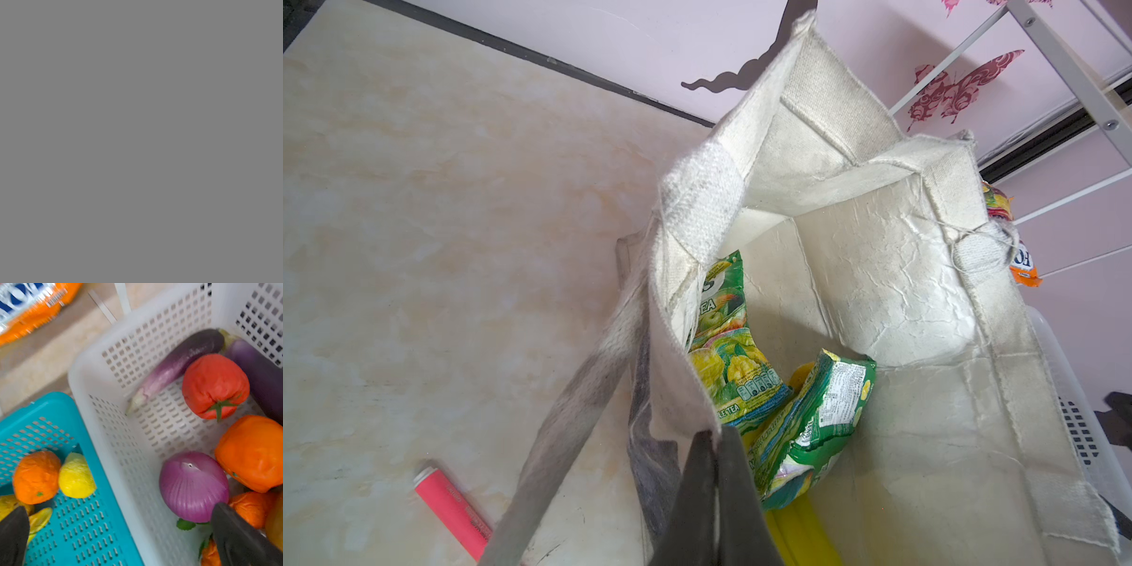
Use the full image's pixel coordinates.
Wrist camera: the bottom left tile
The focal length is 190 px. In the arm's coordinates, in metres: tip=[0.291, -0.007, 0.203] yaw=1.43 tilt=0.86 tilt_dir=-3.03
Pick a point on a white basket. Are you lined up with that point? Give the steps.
White basket: pixel (165, 310)
Spot straight below the gripper: (150, 496)
Gap right in the picture ≈ 0.036 m
Gap up in the picture ≈ 0.211 m
Picture right, in the arm's axes = (cos(yaw), sin(yaw)) = (cos(1.43), sin(1.43)) = (0.140, 0.990)
Picture up, in the arm's axes = (-sin(yaw), cos(yaw)) = (-0.990, 0.140)
Move = gap right × picture right + gap up × picture up = 0.036 × (0.140, 0.990) + 0.211 × (-0.990, 0.140) = (-0.204, 0.065) m
New position = tip + move = (0.291, -0.007) + (-0.204, 0.065) = (0.087, 0.058) m
Length of the move = √((-0.204)² + 0.065²) = 0.214 m
Lined up (within 0.02 m)? 0.214 ≥ 0.02, so no
